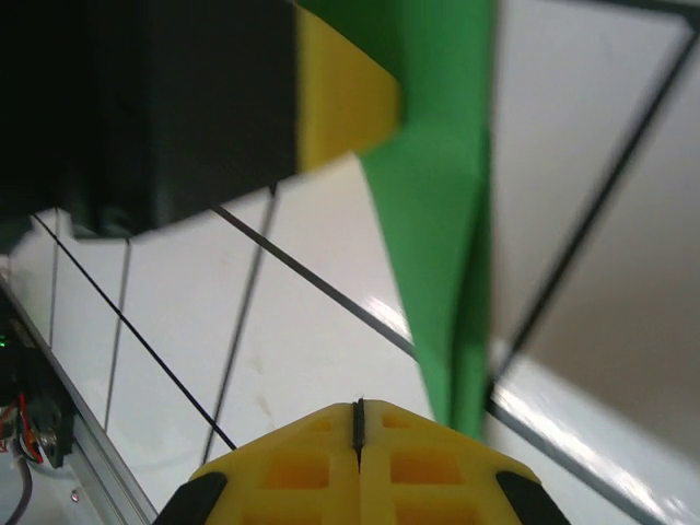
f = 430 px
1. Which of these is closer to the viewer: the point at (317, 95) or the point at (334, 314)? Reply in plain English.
The point at (317, 95) and the point at (334, 314) differ in depth, and the closer of them is the point at (317, 95).
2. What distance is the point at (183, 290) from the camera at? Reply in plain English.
In this image, the depth of the point at (183, 290) is roughly 0.212 m.
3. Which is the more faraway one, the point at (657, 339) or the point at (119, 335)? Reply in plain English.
Comparing the point at (119, 335) and the point at (657, 339), the more distant object is the point at (119, 335).
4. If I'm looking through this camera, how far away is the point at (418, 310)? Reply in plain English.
From the viewpoint of this photo, the point at (418, 310) is 0.130 m away.
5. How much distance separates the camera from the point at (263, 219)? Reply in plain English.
The estimated depth of the point at (263, 219) from the camera is 0.169 m.
